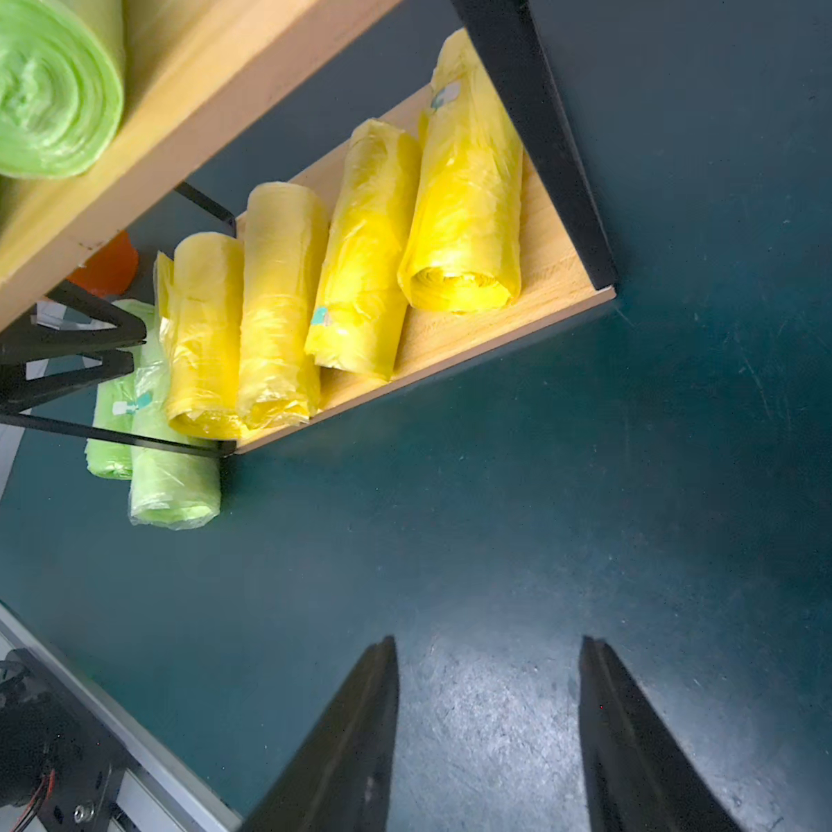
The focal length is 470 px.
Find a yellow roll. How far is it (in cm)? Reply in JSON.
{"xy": [355, 331], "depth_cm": 26.0}
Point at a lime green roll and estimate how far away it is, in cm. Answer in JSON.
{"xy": [3, 71], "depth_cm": 11.9}
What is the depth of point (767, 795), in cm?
17.4
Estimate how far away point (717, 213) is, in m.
0.231
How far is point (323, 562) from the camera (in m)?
0.293
